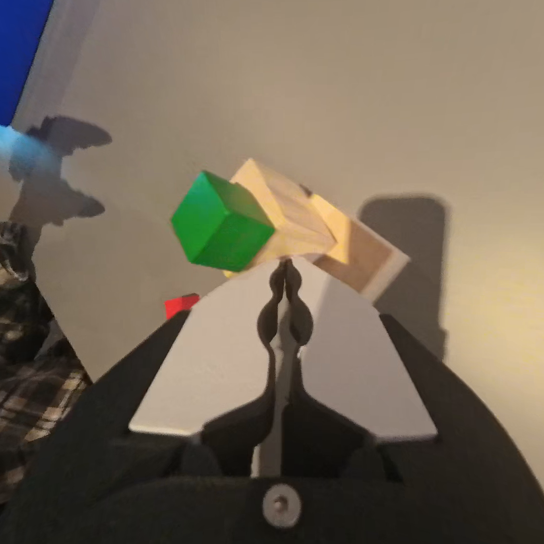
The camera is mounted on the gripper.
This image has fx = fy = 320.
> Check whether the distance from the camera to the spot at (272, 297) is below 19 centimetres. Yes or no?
yes
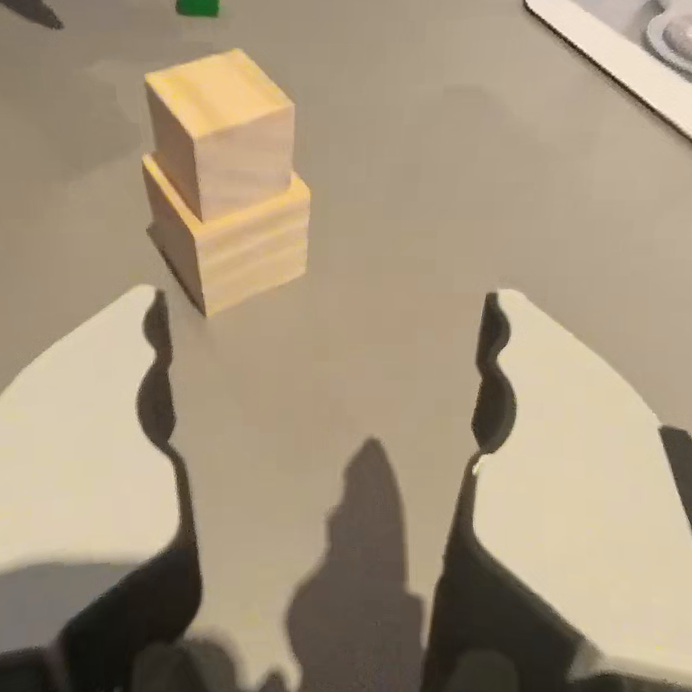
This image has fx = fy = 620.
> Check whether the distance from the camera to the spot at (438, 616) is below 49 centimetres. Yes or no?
yes
